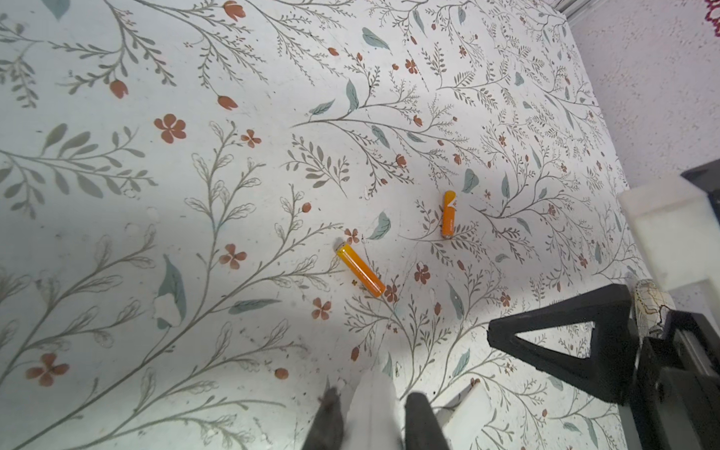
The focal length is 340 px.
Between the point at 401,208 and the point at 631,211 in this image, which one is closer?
the point at 631,211

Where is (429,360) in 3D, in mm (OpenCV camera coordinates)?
(53, 96, 252)

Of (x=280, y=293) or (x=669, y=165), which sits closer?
(x=280, y=293)

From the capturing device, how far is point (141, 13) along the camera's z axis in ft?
0.698

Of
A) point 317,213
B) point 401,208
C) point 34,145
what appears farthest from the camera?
point 401,208

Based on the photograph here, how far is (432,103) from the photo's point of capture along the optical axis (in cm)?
34.3

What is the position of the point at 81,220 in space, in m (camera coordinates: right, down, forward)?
(-0.134, -0.002, 0.170)

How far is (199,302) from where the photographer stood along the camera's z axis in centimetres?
18.6

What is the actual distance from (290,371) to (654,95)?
0.759m

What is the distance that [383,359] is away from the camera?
23.3cm

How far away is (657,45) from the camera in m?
0.576

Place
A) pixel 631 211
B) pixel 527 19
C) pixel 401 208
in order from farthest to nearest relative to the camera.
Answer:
pixel 527 19 → pixel 401 208 → pixel 631 211

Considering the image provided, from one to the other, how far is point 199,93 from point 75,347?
0.477 ft

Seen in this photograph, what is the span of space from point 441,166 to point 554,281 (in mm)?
189

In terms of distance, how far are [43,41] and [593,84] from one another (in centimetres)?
83.0

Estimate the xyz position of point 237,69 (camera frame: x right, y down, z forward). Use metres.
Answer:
(-0.084, -0.101, 0.236)

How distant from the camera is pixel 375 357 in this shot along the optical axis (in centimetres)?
23.0

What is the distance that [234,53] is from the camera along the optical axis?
0.238 m

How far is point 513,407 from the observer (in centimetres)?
28.3

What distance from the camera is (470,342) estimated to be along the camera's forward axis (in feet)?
0.913

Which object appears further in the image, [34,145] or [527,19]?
[527,19]

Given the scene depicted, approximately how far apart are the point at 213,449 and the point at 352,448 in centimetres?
13.7

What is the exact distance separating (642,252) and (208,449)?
204 millimetres
